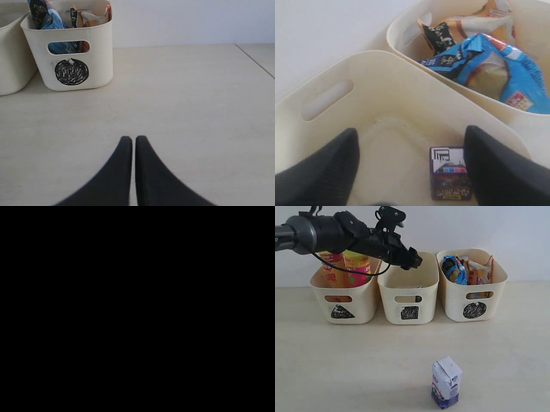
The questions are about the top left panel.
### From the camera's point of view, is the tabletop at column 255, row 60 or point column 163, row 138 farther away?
Looks like the tabletop at column 255, row 60.

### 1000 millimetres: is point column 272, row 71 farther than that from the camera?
nope

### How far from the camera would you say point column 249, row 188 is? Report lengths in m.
Roughly 0.282 metres.

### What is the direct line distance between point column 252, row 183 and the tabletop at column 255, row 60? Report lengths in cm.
I'd say 40.7 centimetres.

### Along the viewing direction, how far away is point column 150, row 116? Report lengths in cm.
Depth: 40.2 centimetres.

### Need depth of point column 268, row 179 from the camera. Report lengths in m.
Roughly 0.292 metres from the viewpoint.

